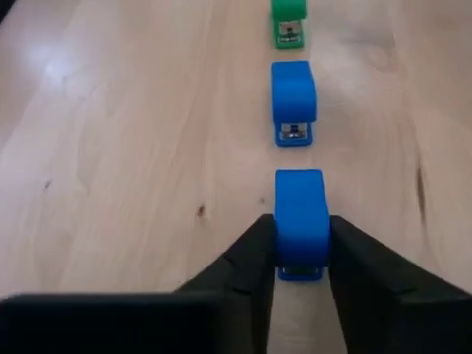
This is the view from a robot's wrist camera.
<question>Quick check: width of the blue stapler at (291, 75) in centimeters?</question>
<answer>1.7</answer>
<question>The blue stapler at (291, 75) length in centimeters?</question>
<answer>3.7</answer>
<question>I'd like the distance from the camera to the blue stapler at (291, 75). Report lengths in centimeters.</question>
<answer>13.2</answer>
